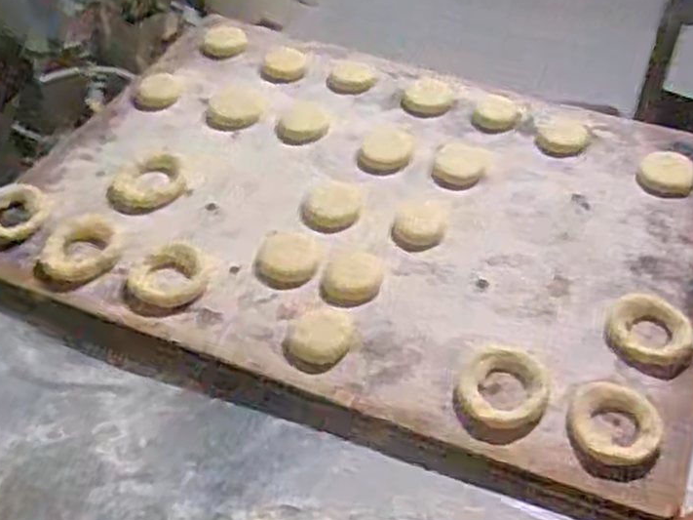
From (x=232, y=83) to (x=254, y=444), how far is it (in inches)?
16.46

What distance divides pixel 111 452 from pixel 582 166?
1.597 feet

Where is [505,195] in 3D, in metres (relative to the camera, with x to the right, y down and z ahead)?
(0.149, -0.061, 0.712)

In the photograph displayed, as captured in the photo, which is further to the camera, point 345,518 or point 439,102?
point 439,102

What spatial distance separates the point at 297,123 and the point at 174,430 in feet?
1.152

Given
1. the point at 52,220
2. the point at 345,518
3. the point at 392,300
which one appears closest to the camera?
the point at 345,518

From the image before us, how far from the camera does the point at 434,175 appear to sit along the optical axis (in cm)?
73.2

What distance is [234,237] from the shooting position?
2.232ft

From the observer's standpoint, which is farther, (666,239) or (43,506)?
(666,239)

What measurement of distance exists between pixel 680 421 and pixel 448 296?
0.674ft

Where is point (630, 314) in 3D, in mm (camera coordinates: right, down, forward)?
(232, 45, 609)

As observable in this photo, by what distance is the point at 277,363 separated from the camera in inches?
23.64

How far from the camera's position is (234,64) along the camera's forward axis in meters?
0.864

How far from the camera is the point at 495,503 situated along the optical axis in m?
0.521

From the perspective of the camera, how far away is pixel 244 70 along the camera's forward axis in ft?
2.774

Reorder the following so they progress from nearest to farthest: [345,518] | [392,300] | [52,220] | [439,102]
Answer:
[345,518] < [392,300] < [52,220] < [439,102]

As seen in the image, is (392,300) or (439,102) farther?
(439,102)

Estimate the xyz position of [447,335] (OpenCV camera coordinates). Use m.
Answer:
(0.080, 0.059, 0.604)

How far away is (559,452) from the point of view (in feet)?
1.750

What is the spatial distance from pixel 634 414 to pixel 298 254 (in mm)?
300

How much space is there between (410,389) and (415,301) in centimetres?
8.4

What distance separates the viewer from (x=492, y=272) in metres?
0.653

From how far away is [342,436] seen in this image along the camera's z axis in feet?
1.850
